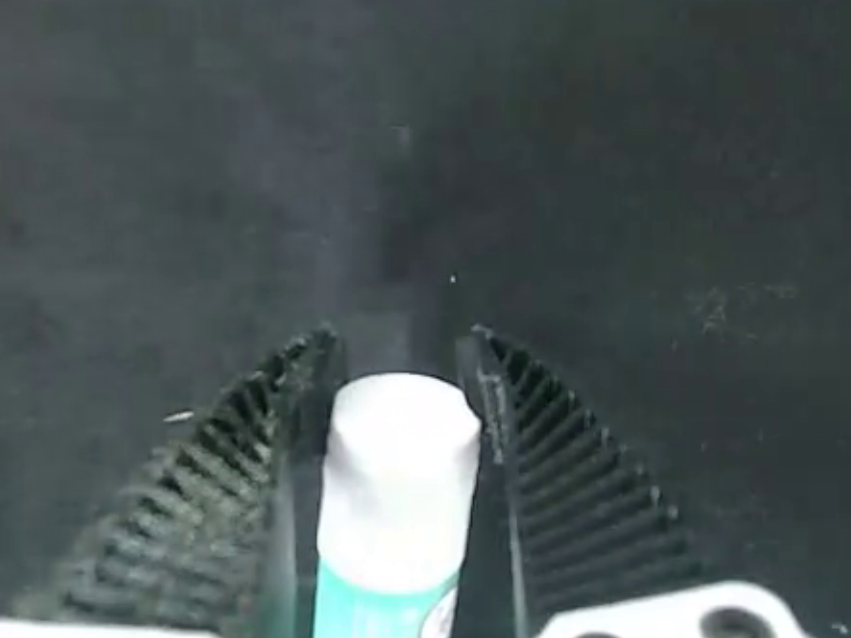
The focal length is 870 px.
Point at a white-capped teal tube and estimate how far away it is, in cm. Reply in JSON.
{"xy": [396, 508], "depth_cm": 12.1}
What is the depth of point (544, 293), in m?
0.140
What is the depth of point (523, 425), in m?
0.109
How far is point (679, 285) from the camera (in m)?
0.141
